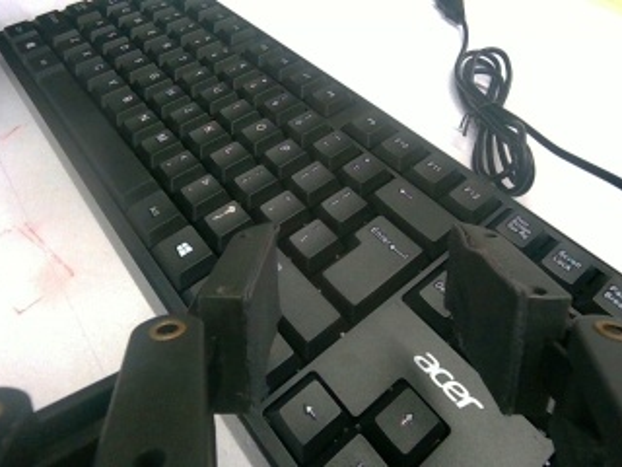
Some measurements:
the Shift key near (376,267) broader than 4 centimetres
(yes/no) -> no
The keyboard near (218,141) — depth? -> roughly 18.5 centimetres
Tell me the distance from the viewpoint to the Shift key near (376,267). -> roughly 14.4 centimetres
